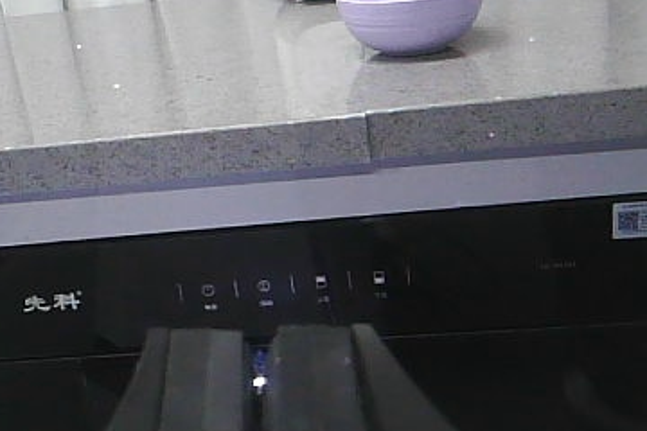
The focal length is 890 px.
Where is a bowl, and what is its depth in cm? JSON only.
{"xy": [405, 15], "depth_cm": 75.2}
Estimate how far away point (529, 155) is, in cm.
67.1
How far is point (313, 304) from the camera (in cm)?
73.9
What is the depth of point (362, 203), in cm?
70.1
